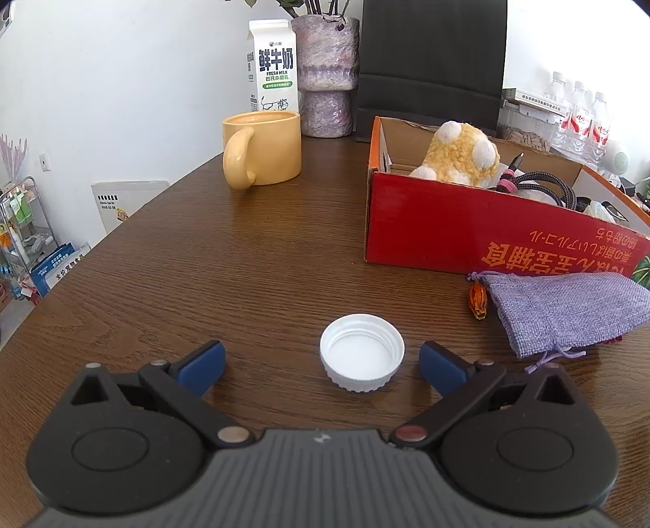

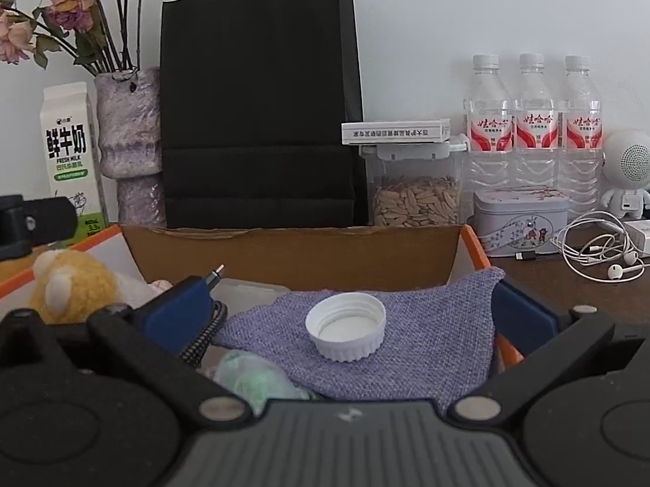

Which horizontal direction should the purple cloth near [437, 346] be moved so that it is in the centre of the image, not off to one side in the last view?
left

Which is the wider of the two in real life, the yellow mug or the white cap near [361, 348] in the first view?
yellow mug

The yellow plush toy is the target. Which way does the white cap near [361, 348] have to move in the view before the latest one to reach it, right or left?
right

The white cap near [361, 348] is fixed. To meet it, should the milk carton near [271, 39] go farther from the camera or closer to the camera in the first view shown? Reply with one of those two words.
closer

